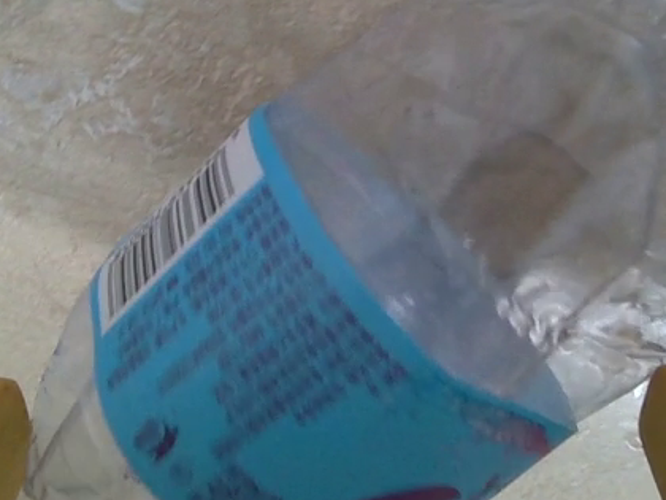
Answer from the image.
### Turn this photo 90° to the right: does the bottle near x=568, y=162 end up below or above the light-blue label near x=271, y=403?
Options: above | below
below

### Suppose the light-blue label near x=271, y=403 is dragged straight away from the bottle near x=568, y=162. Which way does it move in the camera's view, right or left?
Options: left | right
left

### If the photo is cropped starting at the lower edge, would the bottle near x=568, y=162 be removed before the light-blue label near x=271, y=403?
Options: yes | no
no

